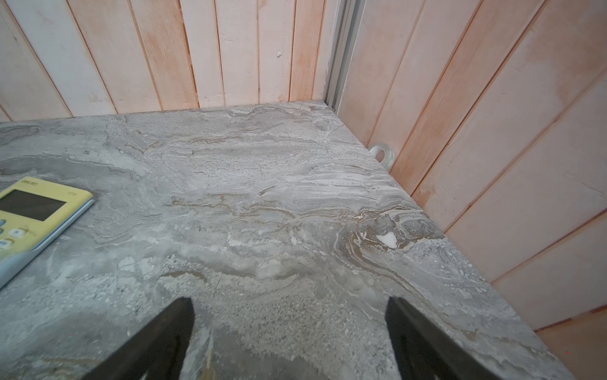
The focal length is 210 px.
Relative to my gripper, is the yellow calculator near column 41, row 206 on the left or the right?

left

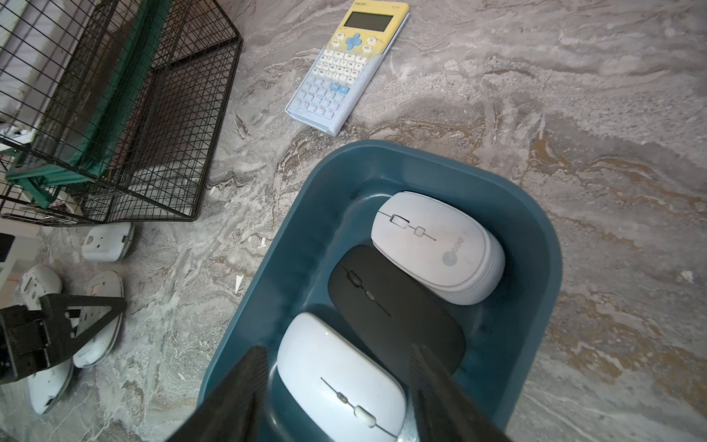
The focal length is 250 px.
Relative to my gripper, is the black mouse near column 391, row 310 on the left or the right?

right

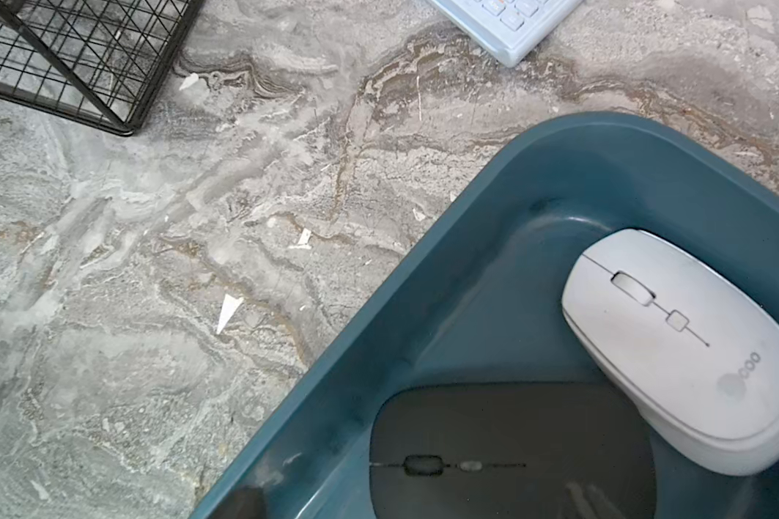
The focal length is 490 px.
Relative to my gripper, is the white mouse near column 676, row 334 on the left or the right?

right

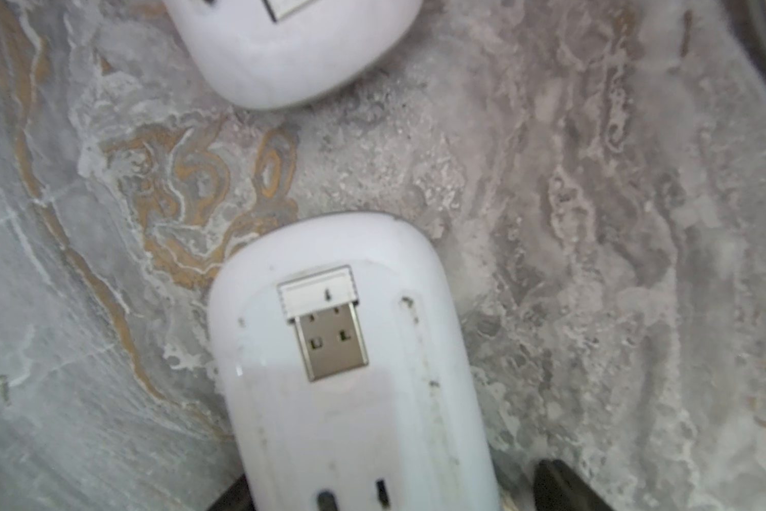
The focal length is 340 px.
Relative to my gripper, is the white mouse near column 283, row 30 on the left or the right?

left

